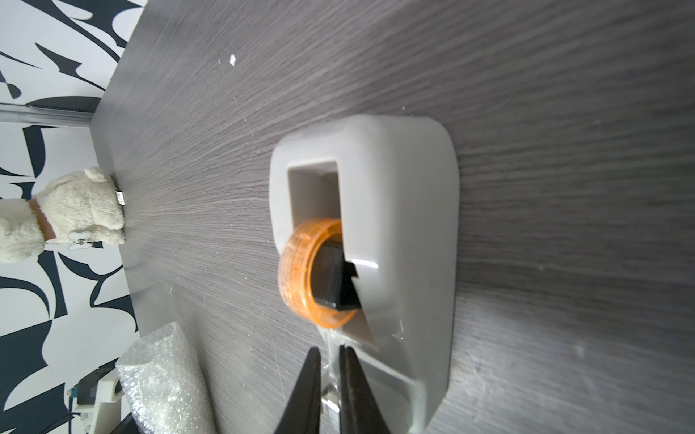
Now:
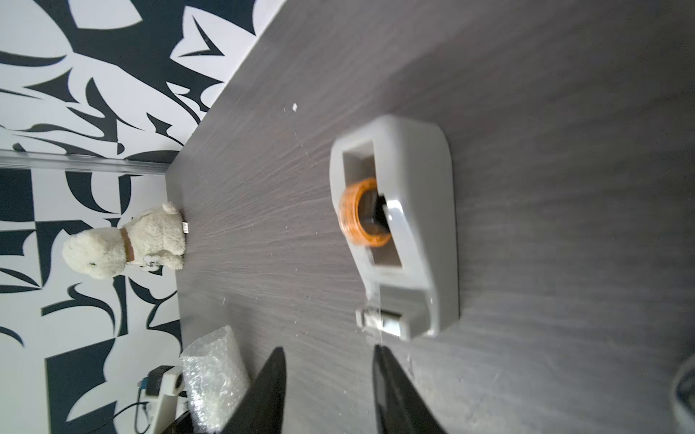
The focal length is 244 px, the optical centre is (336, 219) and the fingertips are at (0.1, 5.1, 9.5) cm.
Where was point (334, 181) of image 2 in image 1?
[276, 211]
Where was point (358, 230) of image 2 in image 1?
[308, 305]
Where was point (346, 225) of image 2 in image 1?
[292, 290]
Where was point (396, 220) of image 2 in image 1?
[372, 295]
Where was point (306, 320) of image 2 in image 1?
[260, 337]
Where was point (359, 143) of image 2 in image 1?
[315, 162]
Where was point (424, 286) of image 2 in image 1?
[407, 378]
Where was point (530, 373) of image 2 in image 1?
out of view
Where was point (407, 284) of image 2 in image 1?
[382, 366]
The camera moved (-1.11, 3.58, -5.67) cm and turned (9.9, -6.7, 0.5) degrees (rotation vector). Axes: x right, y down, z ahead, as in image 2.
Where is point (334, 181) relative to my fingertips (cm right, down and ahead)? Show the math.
In image 1: (276, 211)
Lens distortion: small
Corrected for the turn = (276, 211) rotated by (-9.9, 6.7, -0.5) degrees = (305, 254)
Disparity in y = 254 - 181 = 73 px
Pixels from centre = 254 - 219 = 35 px
Depth = (focal length * move down - pixels from centre * move ahead) / disparity = (244 * 3.58 - 35 * (-5.67)) / 73 = (873.52 - (-198.45)) / 73 = 1071.97 / 73 = 14.7 cm
Right of the camera ~ -0.1 cm
Down from the camera ~ -2.1 cm
Offset = (right, down, depth) - fingertips = (-0.1, -2.1, 14.7) - (0.1, 5.1, 9.5) = (-0.2, -7.2, 5.2) cm
Would closing now pinch that exact spot? no
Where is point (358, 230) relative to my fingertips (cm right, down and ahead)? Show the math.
In image 1: (308, 305)
Lens distortion: small
Corrected for the turn = (308, 305) rotated by (-9.9, 6.7, -0.5) degrees = (337, 355)
Disparity in y = 355 - 230 = 125 px
Pixels from centre = 355 - 219 = 136 px
Depth = (focal length * move down - pixels from centre * move ahead) / disparity = (244 * 3.58 - 136 * (-5.67)) / 125 = (873.52 - (-771.12)) / 125 = 1644.64 / 125 = 13.2 cm
Right of the camera = (x - centre x) * depth / focal length = (358 - 336) * 13.2 / 244 = 1.2 cm
Down from the camera = (y - centre y) * depth / focal length = (230 - 219) * 13.2 / 244 = 0.6 cm
Offset = (right, down, depth) - fingertips = (1.2, 0.6, 13.2) - (0.1, 5.1, 9.5) = (1.1, -4.5, 3.7) cm
Would closing now pinch that exact spot? no
